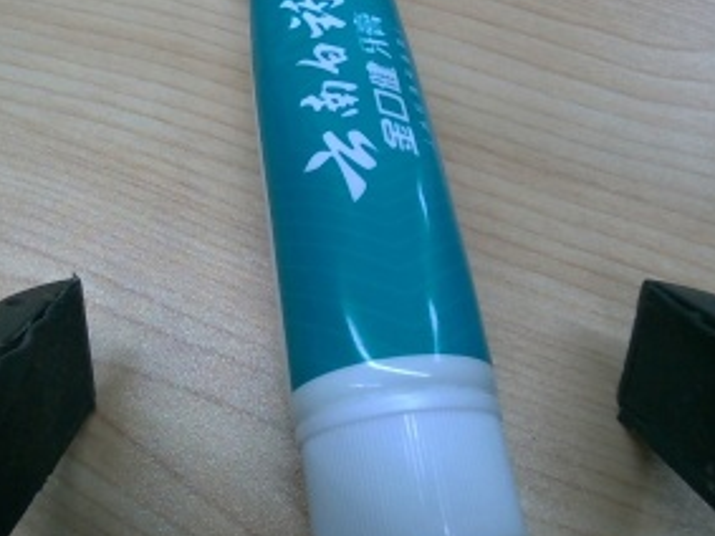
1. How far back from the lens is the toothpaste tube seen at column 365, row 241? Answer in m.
It's 0.082 metres away.
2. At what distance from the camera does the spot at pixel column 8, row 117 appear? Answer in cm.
11.9 centimetres or so.
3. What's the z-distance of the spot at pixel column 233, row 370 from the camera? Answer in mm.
It's 100 millimetres away.
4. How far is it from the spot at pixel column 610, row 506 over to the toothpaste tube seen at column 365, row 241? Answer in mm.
~63 millimetres
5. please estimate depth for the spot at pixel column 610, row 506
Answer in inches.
About 3.8 inches from the camera.
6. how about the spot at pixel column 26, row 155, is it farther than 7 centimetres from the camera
yes
